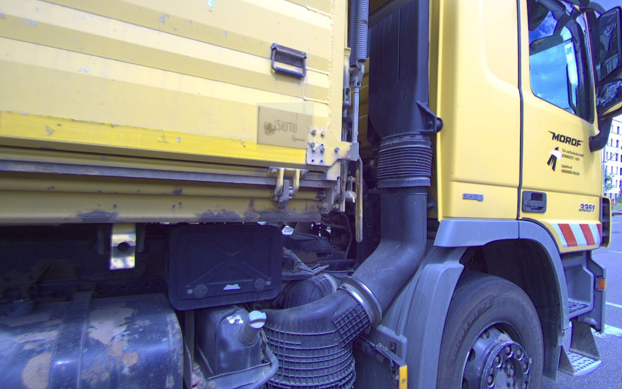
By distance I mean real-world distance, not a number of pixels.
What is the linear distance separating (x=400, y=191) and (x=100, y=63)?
4.23 ft

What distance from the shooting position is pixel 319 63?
1251 mm

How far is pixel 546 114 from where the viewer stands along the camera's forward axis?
203cm

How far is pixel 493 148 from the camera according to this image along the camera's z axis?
62.1 inches

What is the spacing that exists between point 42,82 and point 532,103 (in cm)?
229

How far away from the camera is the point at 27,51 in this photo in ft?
3.38

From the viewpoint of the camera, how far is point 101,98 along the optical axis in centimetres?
117

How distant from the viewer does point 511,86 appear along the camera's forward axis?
185 centimetres

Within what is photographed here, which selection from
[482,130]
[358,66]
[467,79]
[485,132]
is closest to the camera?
[358,66]

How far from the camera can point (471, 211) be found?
157 centimetres

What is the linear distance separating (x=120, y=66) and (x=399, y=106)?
1.28 m

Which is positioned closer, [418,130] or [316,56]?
[316,56]

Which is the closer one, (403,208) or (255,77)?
(255,77)

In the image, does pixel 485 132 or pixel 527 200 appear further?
pixel 527 200

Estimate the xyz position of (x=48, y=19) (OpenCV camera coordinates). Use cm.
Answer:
(-81, -52, 107)

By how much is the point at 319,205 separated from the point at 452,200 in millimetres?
1306

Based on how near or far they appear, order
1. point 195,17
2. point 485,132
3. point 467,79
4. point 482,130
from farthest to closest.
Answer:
point 485,132 → point 482,130 → point 467,79 → point 195,17

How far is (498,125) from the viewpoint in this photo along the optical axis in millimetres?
1576

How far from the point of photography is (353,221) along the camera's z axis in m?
2.24

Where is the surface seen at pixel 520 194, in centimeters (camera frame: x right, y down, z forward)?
(117, 0, 186)

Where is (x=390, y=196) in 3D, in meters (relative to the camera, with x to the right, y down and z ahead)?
(0.39, 0.01, 1.66)

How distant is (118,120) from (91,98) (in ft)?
0.32

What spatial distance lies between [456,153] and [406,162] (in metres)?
0.29
